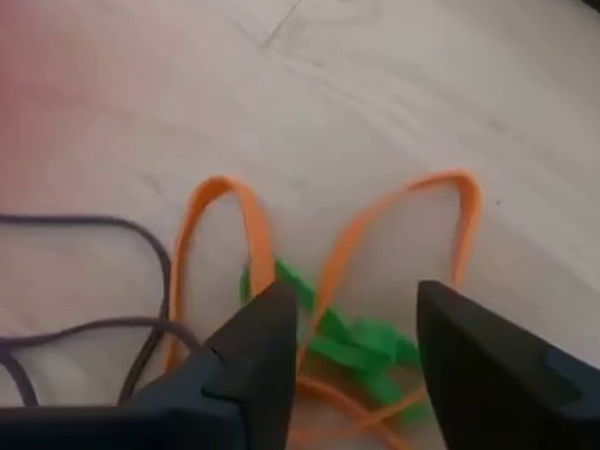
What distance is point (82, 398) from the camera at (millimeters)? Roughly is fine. 127
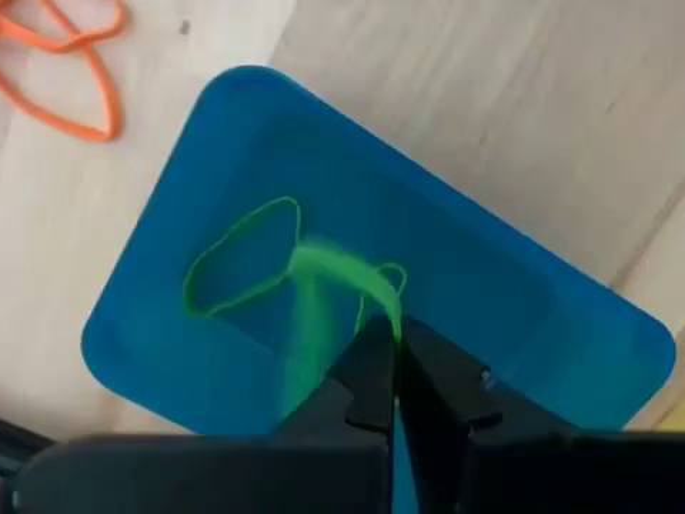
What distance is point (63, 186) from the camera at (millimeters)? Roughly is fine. 213
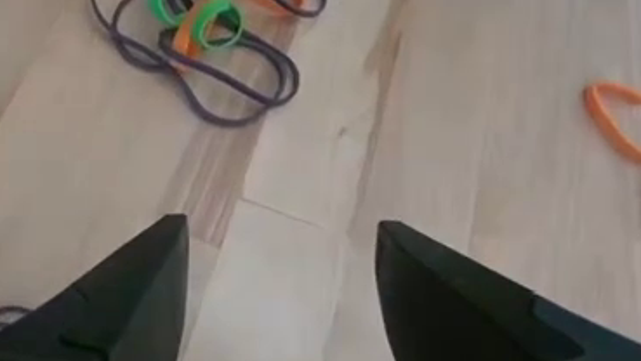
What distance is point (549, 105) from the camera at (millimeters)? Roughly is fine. 278
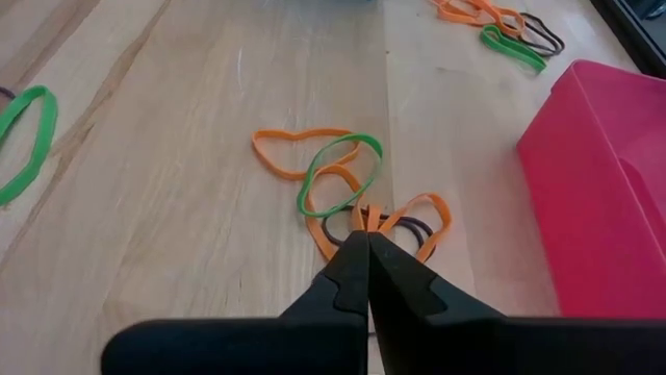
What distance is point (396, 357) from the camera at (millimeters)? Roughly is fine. 71
